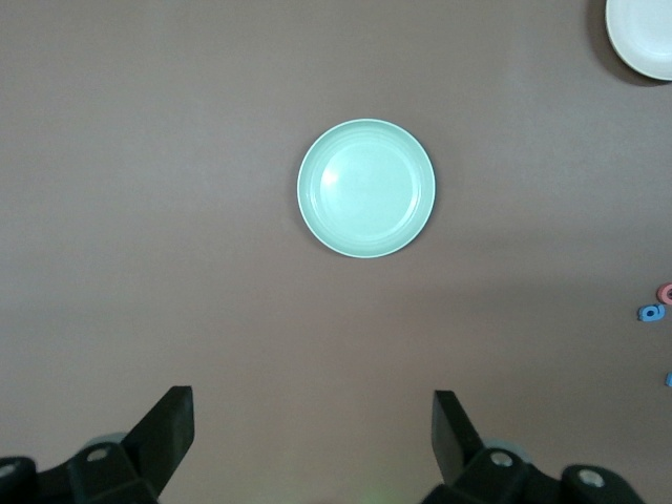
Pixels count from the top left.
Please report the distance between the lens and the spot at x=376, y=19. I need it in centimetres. ~57.8 cm
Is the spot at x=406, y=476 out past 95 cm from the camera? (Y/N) N
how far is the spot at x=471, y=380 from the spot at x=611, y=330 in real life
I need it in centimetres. ~23.1 cm
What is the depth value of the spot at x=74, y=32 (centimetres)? ~59.6 cm
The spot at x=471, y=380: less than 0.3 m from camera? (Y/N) N
